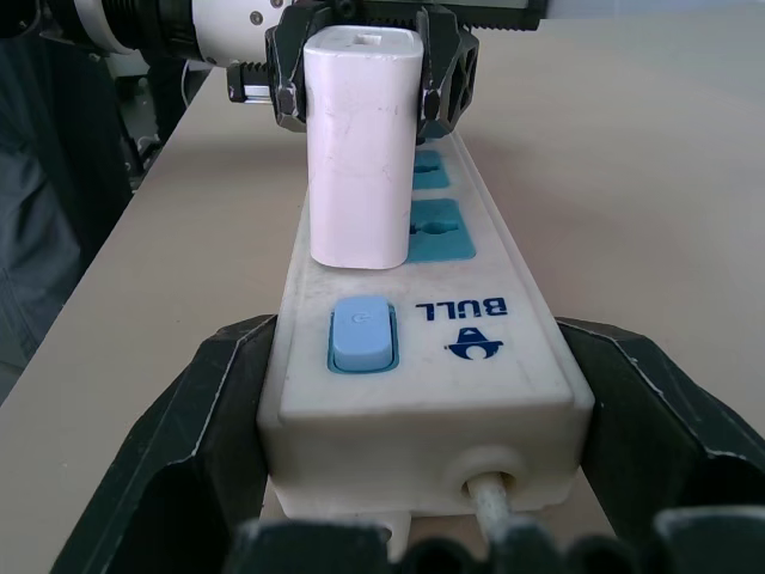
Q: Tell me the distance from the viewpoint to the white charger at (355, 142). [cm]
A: around 9.4 centimeters
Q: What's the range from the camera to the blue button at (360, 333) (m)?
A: around 0.084 meters
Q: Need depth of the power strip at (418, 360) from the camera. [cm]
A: around 8.2 centimeters
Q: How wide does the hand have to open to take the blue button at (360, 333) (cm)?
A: around 1.2 centimeters
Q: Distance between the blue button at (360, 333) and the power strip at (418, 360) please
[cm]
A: around 1.1 centimeters
